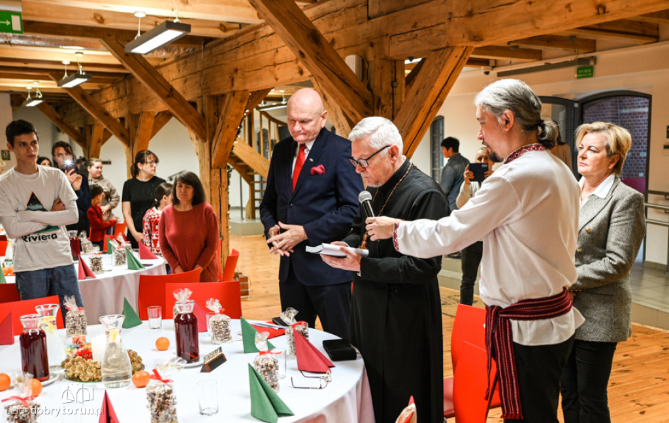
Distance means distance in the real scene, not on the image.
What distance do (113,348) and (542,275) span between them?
1522mm

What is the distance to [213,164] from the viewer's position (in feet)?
25.1

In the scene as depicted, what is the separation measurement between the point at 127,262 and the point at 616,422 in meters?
3.79

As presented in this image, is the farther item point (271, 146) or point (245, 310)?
point (271, 146)

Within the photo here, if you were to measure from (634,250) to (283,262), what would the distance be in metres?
1.76

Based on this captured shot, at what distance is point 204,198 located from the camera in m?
4.63

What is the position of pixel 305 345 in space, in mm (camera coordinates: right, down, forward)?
(-110, 508, 2137)

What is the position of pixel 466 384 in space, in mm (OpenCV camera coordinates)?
(552, 724, 2355)

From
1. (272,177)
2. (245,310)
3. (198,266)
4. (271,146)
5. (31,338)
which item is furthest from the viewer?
(271,146)

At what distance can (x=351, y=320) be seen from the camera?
2.61m

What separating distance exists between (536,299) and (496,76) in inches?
337

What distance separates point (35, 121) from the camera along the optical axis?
685 inches

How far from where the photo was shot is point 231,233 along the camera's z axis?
47.0 feet

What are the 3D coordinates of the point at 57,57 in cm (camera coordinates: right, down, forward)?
(-453, -252, 925)

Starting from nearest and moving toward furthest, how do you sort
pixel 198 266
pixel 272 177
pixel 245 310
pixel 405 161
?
pixel 405 161, pixel 272 177, pixel 198 266, pixel 245 310

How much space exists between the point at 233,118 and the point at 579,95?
17.7 feet

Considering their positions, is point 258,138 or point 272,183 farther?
point 258,138

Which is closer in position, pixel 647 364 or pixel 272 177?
pixel 272 177

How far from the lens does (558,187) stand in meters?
1.87

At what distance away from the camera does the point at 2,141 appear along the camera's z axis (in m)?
13.7

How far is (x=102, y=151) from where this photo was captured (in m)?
16.8

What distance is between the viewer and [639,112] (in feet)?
33.9

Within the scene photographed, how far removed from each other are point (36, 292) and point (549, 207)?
11.1 ft
